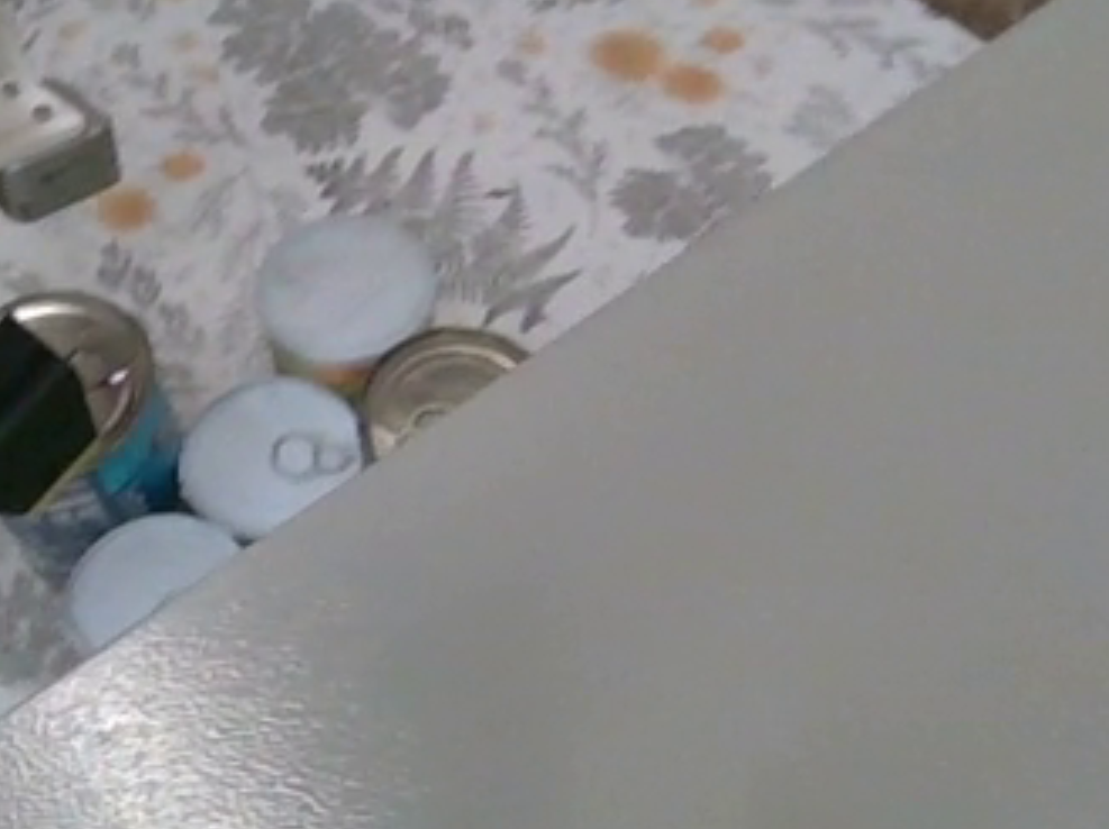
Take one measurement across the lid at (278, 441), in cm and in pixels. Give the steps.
True size ≈ 7.3 cm
Edge pixels: (191, 500), (340, 401)
Apparent size = √((340 - 191)² + (500 - 401)²) = 179 px
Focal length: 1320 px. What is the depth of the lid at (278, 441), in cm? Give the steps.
Distance from the camera = focal length × true size / apparent size = 1320 × 7.3 / 179 = 53.8 cm
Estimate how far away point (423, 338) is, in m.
0.508
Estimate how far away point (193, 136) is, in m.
0.711
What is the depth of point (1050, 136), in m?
0.231
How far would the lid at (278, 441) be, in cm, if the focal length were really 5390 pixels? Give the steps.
Distance from the camera = focal length × true size / apparent size = 5390 × 7.3 / 179 = 219.8 cm
